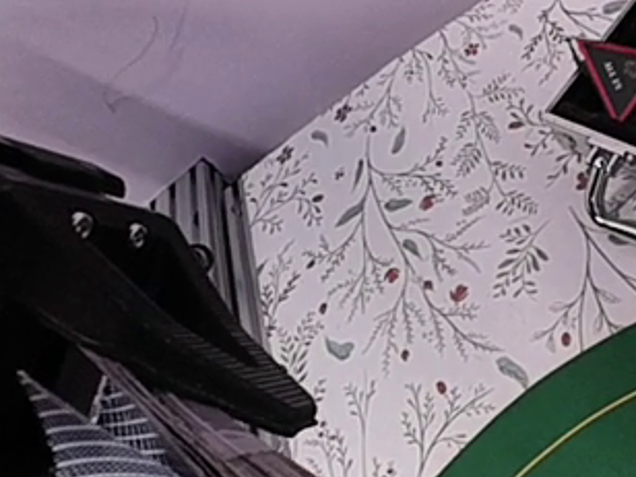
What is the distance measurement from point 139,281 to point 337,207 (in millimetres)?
372

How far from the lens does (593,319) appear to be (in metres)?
0.35

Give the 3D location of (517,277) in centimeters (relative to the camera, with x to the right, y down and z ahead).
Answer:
(11.5, 2.2, 39.4)

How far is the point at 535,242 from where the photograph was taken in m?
0.40

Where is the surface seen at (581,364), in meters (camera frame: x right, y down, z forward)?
(0.134, 0.065, 0.339)

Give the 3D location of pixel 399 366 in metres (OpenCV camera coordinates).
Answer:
(0.049, 0.077, 0.417)

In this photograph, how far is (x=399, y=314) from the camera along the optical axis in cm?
43.9

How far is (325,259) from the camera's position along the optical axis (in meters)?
0.51

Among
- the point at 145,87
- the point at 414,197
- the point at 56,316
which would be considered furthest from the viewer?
the point at 145,87

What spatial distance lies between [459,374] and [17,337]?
0.920ft

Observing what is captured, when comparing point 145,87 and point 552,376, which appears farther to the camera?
point 145,87

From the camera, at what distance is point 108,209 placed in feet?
0.52

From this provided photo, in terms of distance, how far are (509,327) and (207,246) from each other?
1.042 feet

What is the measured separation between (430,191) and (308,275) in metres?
0.11

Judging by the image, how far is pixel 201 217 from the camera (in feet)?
2.13

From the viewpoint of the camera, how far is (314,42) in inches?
25.16

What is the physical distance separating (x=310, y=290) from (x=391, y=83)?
0.628 feet

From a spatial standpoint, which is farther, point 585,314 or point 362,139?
point 362,139

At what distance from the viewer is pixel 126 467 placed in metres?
0.11

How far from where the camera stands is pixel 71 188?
0.15 metres

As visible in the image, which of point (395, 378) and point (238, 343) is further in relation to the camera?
point (395, 378)

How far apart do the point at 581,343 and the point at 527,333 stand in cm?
3.4

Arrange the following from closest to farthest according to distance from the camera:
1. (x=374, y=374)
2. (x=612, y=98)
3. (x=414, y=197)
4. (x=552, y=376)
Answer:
(x=552, y=376) < (x=612, y=98) < (x=374, y=374) < (x=414, y=197)
